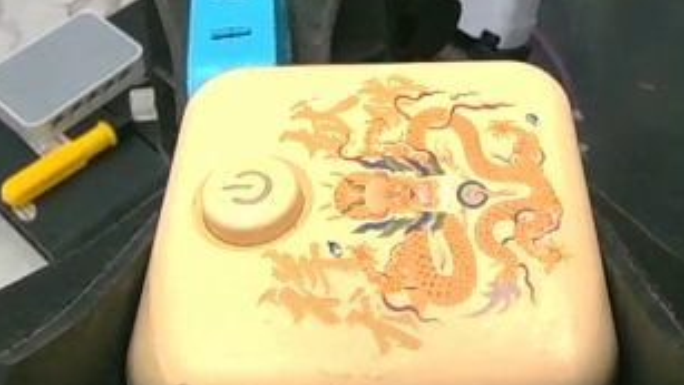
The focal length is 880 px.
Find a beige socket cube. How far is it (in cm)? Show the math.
Position in the image: (370, 368)
Opposite edges: (137, 328), (609, 314)
Size in the image = sqrt((609 - 137)**2 + (328 - 314)**2) = 472 px
Actual size ~ 5.4 cm
Depth = focal length * actual size / size in the image = 880 * 5.4 / 472 = 10.1 cm
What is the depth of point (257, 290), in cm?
10.2
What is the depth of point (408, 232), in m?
0.108
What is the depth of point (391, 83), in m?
0.127
